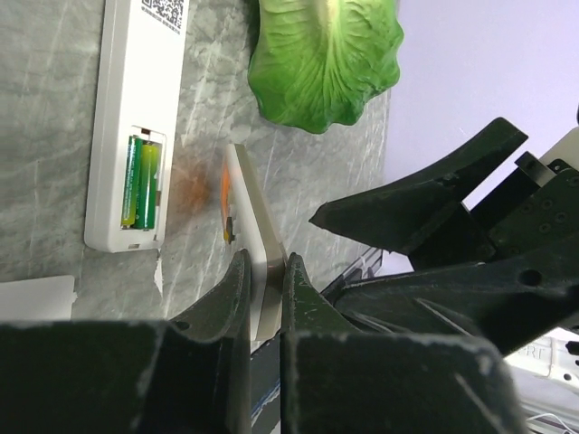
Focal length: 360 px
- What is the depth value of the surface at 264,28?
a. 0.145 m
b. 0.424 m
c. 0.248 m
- c
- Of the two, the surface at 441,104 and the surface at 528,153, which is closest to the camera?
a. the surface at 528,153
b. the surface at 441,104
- a
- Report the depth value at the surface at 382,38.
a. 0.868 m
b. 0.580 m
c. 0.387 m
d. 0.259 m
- d
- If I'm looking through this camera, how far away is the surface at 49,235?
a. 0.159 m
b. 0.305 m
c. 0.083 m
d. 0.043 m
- a
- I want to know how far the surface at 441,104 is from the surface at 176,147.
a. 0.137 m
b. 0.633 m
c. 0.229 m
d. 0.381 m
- b
